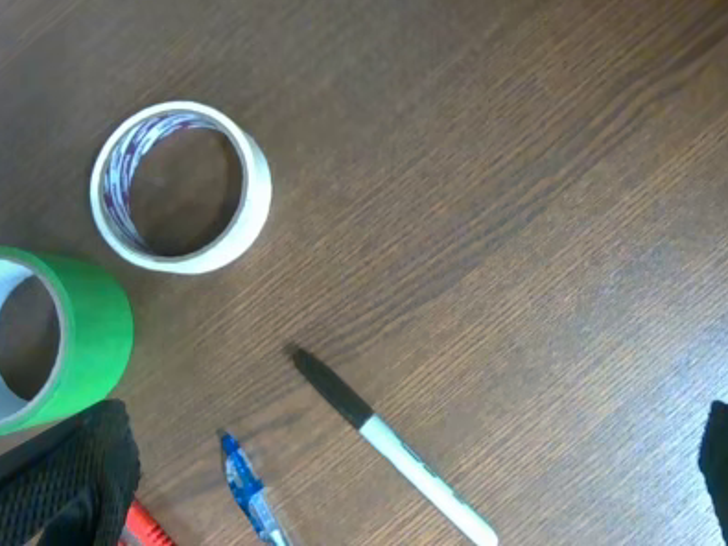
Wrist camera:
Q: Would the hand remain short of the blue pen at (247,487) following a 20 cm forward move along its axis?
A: No.
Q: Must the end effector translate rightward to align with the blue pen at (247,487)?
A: No.
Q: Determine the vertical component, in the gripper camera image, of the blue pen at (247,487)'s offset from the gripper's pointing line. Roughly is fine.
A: 18 cm down.
